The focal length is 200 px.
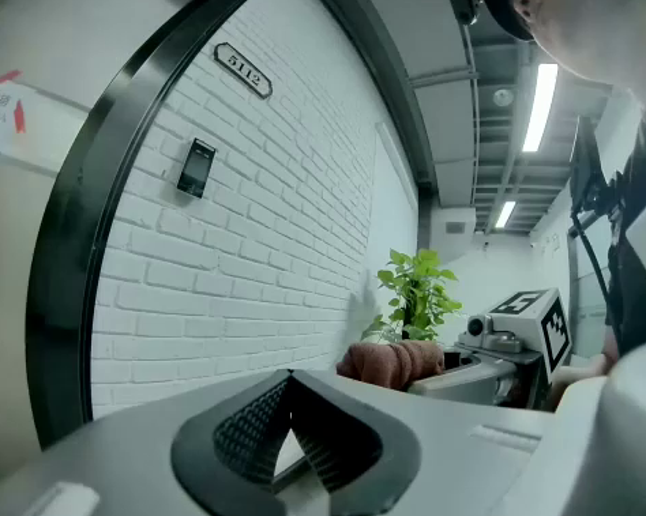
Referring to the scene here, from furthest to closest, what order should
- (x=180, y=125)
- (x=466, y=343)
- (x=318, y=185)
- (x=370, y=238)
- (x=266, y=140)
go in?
(x=370, y=238) > (x=318, y=185) > (x=266, y=140) > (x=180, y=125) > (x=466, y=343)

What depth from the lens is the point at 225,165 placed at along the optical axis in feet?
1.799

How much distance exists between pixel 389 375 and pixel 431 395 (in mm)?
34

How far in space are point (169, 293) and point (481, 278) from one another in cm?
475.9

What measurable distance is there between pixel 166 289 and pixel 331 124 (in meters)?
1.148

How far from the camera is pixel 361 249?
4.686 ft

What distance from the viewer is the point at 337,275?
1.143 metres

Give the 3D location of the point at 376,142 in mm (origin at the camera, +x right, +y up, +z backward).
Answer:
(501, 1039, -1741)

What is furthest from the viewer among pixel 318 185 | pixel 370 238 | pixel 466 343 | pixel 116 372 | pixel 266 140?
pixel 370 238

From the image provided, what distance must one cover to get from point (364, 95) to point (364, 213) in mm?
1087

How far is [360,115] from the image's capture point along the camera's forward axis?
1.443m

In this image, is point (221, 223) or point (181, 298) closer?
point (181, 298)

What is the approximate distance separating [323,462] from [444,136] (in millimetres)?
3005

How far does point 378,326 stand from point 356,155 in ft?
3.648

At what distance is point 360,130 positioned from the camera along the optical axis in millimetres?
1427

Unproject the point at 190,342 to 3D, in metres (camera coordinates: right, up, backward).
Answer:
(-0.360, -0.232, -0.463)

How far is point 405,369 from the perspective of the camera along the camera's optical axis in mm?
130

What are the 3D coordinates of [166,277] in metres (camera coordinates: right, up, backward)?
(-0.381, -0.043, -0.417)

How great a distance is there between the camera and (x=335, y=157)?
43.38 inches

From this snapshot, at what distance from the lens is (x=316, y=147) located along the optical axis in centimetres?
94.4

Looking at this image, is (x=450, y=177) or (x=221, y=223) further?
(x=450, y=177)

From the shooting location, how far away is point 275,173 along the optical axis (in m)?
0.727
